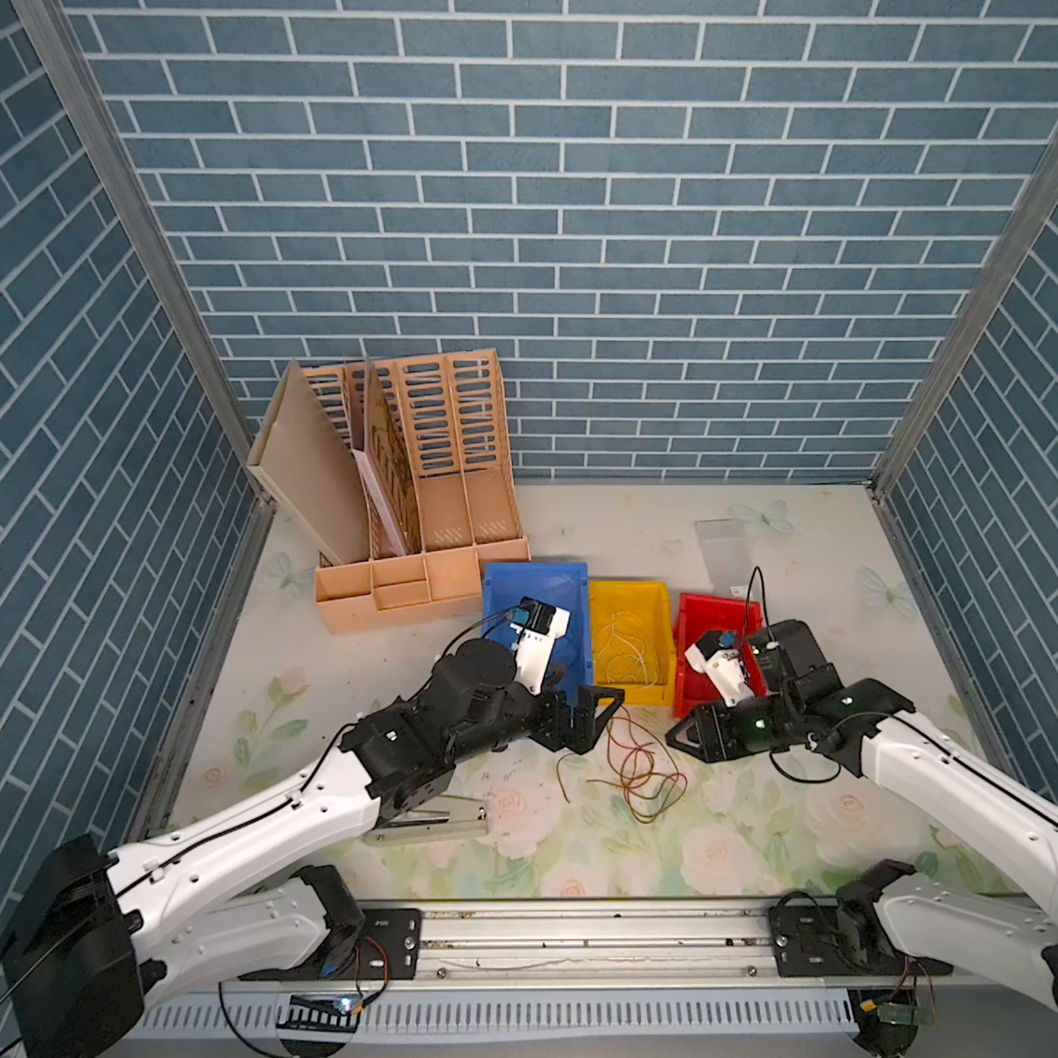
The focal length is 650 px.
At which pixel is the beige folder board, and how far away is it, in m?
(300, 447), 0.990 m
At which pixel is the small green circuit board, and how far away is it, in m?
(901, 1014), 0.717 m
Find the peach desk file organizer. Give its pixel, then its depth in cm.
(446, 420), 111.6 cm
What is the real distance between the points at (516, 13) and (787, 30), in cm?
30.5
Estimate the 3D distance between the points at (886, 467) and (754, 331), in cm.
42.8
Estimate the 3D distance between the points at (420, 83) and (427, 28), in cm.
5.4
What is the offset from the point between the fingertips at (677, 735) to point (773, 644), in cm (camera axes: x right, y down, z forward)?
7.1, -13.8, -14.5
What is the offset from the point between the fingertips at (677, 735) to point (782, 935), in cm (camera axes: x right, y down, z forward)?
10.9, 21.3, -6.5
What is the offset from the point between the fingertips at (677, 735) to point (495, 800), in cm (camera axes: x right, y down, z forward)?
-23.2, 9.8, 4.3
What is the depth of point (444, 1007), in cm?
71.5
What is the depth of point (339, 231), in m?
0.906
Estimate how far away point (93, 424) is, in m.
0.803
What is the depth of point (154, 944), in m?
0.423
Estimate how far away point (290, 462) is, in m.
0.993
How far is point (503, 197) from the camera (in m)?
0.875
